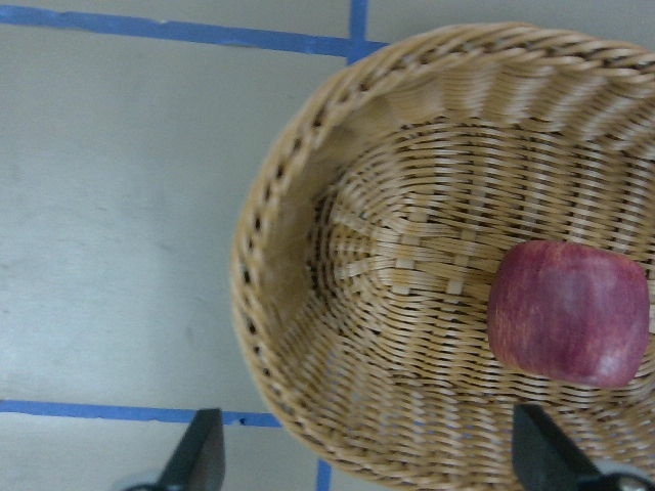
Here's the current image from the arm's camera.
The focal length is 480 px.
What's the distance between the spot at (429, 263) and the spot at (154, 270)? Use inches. around 6.6 inches
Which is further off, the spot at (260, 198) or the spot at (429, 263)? the spot at (429, 263)
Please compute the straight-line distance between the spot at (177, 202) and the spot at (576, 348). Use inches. around 9.2 inches
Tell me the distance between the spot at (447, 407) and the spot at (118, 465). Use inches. around 8.7 inches
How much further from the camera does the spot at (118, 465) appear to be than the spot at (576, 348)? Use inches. around 3.1 inches
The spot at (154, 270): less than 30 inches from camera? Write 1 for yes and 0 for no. 1
